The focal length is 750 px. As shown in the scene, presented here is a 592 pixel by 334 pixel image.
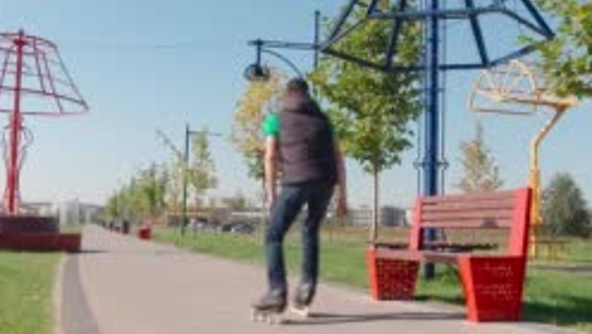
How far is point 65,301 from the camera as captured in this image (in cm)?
758

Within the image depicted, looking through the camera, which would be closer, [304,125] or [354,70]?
[304,125]

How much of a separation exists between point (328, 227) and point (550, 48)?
157ft

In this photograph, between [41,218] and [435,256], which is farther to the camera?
[41,218]

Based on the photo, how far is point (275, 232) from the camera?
589 cm

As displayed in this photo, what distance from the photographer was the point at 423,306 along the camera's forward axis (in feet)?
24.2

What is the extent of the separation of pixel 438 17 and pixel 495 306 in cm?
560

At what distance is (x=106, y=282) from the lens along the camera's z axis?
10057mm

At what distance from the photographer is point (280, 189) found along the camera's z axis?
20.3ft

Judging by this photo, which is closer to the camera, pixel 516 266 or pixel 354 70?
pixel 516 266

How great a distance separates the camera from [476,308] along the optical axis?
6215 mm

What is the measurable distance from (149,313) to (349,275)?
4.22 metres

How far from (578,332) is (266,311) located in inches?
98.0

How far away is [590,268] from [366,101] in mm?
6231

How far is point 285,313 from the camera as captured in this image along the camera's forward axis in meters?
6.61

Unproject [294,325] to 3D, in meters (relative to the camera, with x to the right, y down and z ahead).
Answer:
(-0.01, 1.29, 6.08)

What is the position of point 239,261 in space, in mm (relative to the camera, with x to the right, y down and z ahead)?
(-1181, 1985, 15777)

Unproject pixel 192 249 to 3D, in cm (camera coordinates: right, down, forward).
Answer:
(-300, 239, 2172)

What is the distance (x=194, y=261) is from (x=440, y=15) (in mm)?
7487

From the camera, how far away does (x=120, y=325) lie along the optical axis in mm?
6106

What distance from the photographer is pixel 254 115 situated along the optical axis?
33047 millimetres
